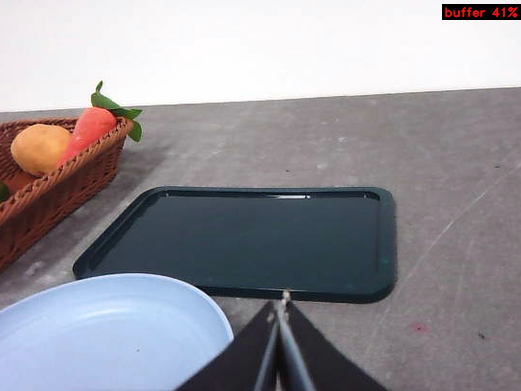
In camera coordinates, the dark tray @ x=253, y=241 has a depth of 38.5cm.
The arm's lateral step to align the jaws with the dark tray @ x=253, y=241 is 2.2cm to the left.
